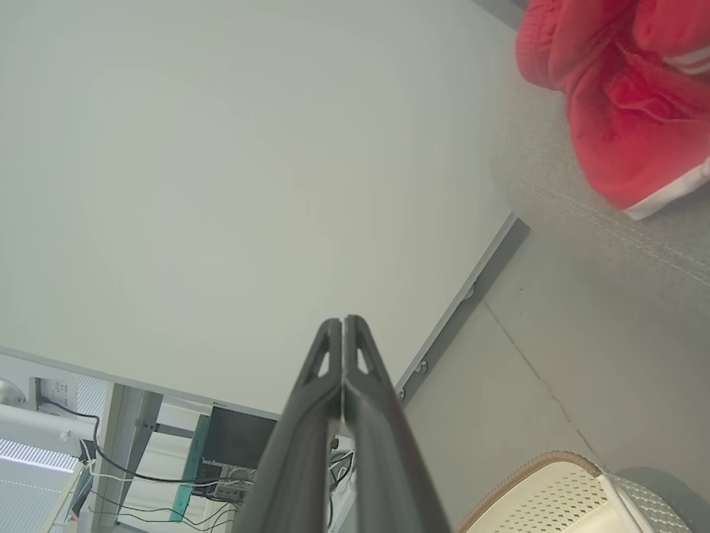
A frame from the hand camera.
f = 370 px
Along the camera's optical axis, how much farther is the spot at pixel column 445, row 423 than the spot at pixel column 240, row 20? Round it. Reply in plain English. Answer: That's about 26 centimeters.
Give me the depth of the spot at pixel column 172, row 198. Round it. Reply in plain English. Answer: Depth: 67 centimeters.
How far off is the spot at pixel column 559, row 483 from whoever took this picture? Round it. Reply in plain English. Answer: The camera is 44 centimeters from the spot at pixel column 559, row 483.
